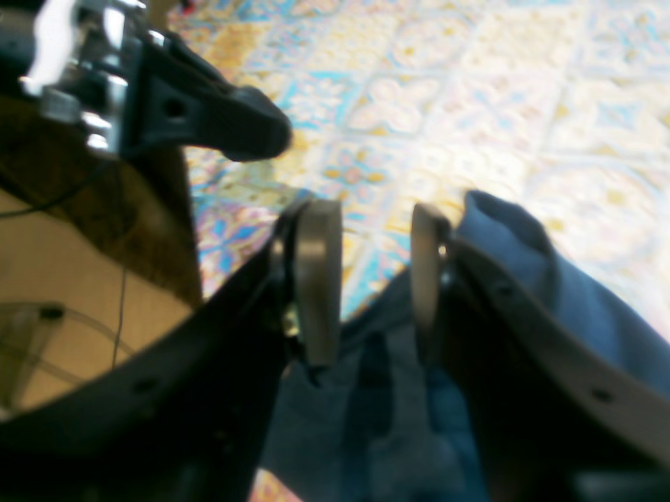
Which is closer: the surface at x=589, y=47, the surface at x=283, y=29?
Answer: surface at x=589, y=47
From where this photo was taken, how far away is the surface at x=430, y=126? I need it in cm. Leave out the unit.
Answer: 30.8
Tell me the distance from the viewpoint to the surface at x=497, y=23. I need it in cm. Leave out the unit.
Answer: 33.1
I need to know which of the surface at x=626, y=190 and the surface at x=550, y=93 is farther from the camera.
Answer: surface at x=550, y=93
What depth does the camera see the surface at x=623, y=224 at? I need it in cm. Leave out the unit.
Answer: 21.9
what's the real distance the surface at x=626, y=190 to the surface at x=283, y=29
I need it in cm. Leave out the unit.
Answer: 39.0
